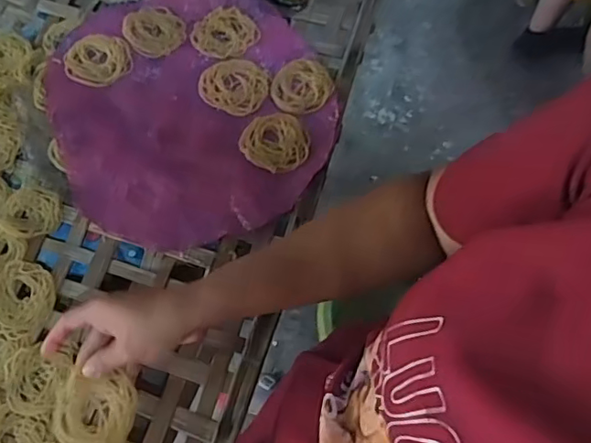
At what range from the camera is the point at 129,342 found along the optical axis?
42.6 centimetres

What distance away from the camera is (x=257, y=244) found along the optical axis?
1.910ft

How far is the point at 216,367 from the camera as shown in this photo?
514 mm

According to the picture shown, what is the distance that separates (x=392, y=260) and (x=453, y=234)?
5.7 cm

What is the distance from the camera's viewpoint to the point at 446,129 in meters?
1.85

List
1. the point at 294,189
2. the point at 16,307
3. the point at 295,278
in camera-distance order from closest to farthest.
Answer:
1. the point at 295,278
2. the point at 16,307
3. the point at 294,189

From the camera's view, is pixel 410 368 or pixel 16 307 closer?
pixel 410 368

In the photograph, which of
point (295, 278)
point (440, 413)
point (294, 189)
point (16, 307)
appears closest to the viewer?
point (440, 413)

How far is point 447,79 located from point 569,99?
5.242ft

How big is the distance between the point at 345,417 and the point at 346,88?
39.4 cm

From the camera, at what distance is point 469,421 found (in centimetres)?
27.5

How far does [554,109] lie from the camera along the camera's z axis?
372 mm

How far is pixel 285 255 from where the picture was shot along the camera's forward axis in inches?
18.10

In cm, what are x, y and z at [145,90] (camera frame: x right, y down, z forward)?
(-18.1, -15.4, 64.2)

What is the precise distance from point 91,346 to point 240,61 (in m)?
0.38

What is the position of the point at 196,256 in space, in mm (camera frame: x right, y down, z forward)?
(-106, 38, 566)

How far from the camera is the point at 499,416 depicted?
0.27 m

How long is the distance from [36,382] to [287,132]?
0.38m

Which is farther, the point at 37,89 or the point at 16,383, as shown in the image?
the point at 37,89

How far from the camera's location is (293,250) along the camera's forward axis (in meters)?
0.46

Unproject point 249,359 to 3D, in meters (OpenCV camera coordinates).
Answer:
(-0.046, 0.131, 0.512)

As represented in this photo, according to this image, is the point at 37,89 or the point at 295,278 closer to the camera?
the point at 295,278

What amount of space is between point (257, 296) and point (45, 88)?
1.275 feet
